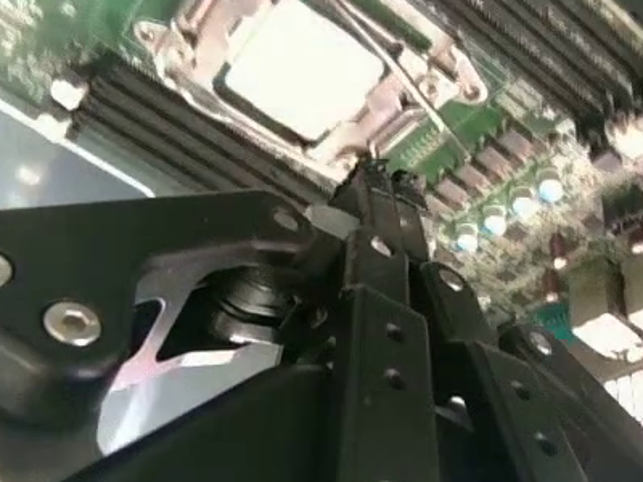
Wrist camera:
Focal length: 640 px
| nearer the camera, the spot at (582, 129) or the spot at (418, 280) | spot at (418, 280) |
| camera-to-spot at (336, 256) distance (inches) | 5 |
| distance from camera to the spot at (447, 32) (inches) | 7 |
